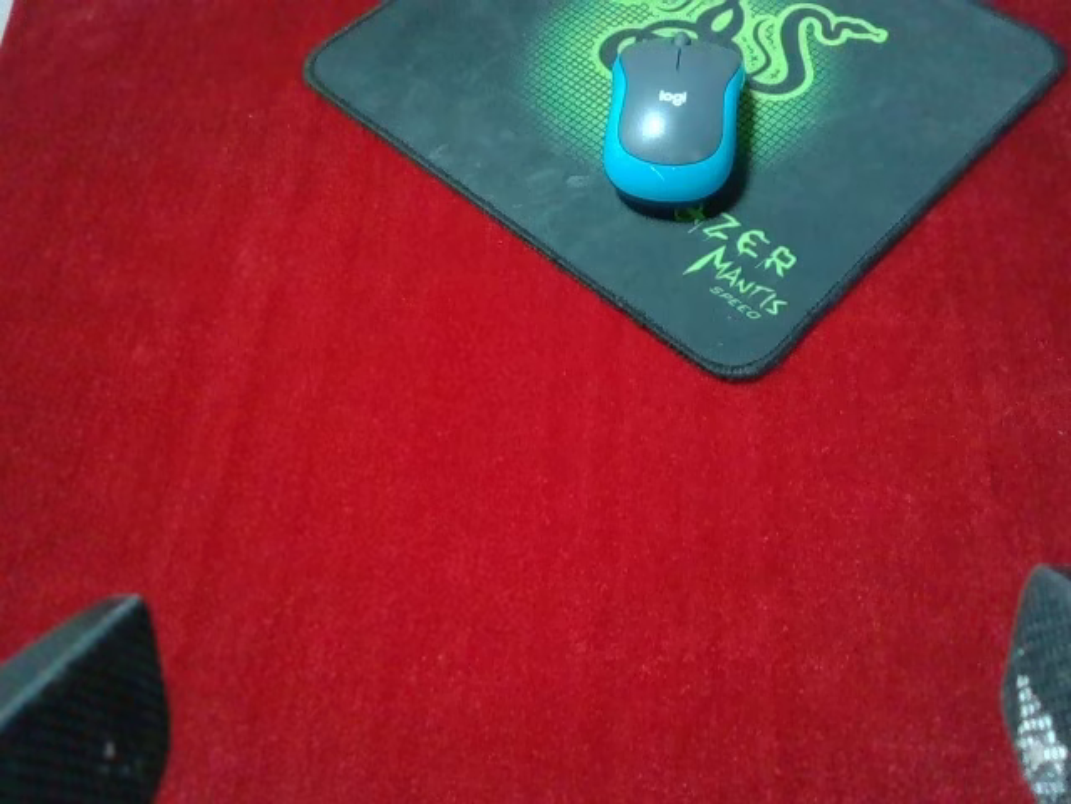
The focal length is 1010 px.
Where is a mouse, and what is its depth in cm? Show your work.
Position in the image: (678, 84)
Endpoints: (609, 112), (736, 126)
Size in pixels = √((736 − 609)² + (126 − 112)²) = 128 px
Physical size ≈ 5.3 cm
Distance from the camera = focal length × physical size ÷ size in pixels = 1010 × 5.3 ÷ 128 = 41.8 cm
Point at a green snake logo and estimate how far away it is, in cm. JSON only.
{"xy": [772, 42], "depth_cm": 48.5}
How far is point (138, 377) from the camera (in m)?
0.407
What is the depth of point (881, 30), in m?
0.486
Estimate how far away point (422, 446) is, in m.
0.388
